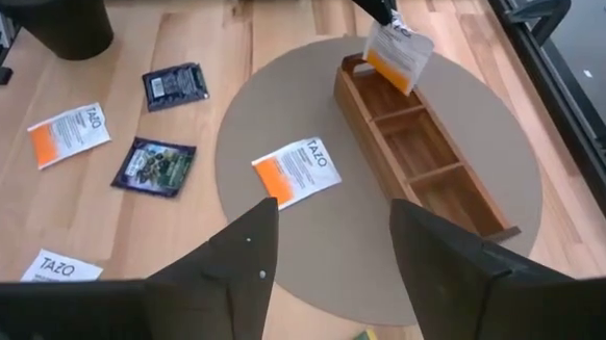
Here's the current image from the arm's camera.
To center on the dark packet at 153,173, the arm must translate left.
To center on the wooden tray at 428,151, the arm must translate right.
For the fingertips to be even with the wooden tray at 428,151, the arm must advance 10.8 inches.
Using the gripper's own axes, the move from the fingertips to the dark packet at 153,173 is 7.1 inches left, 3.7 inches down and 9.7 inches forward.
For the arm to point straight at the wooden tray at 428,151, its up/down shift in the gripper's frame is 3.1 inches down.
